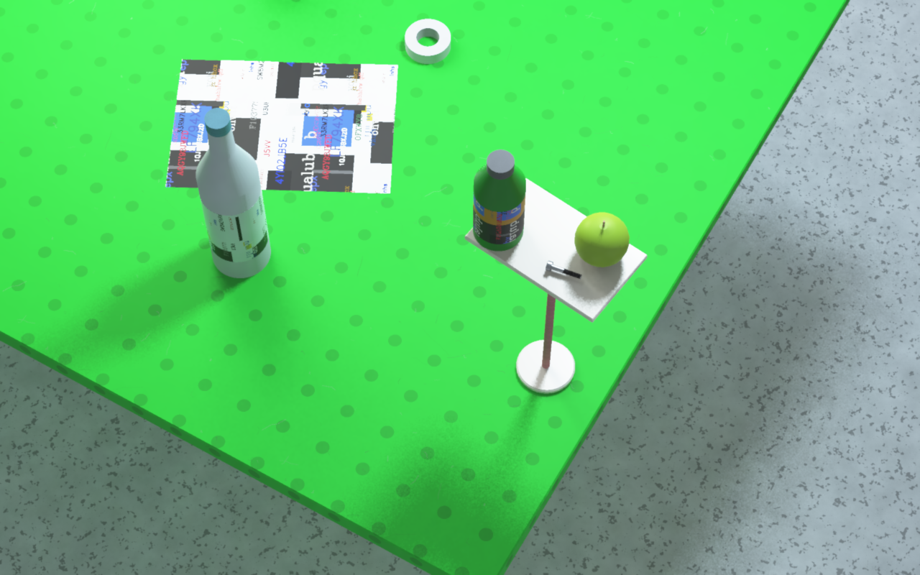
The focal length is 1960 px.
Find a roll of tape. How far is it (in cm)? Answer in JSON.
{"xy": [428, 31], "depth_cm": 270.8}
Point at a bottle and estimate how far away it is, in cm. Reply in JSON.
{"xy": [499, 203], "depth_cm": 211.5}
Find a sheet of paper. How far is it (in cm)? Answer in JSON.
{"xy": [291, 122], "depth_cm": 264.4}
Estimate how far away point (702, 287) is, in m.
3.524
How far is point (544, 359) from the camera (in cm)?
242.8
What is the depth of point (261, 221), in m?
2.447
